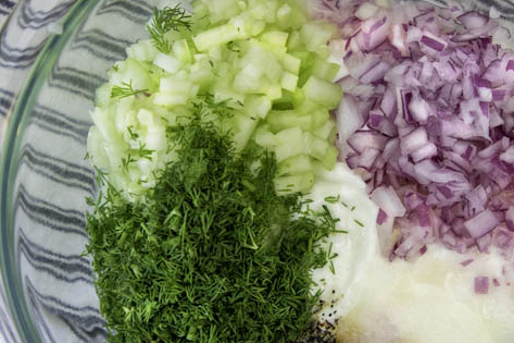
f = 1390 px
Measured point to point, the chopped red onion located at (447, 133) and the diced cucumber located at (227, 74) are 6.1cm apart.
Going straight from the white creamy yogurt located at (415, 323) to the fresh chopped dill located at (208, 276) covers 5.7cm.
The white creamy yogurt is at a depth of 37.1cm.
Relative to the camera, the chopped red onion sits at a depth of 37.5cm.
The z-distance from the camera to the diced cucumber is 36.5cm.
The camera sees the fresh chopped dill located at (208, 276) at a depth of 36.3cm.
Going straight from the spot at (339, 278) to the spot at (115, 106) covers 7.6cm.
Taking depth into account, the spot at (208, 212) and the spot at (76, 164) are 5.2cm apart.
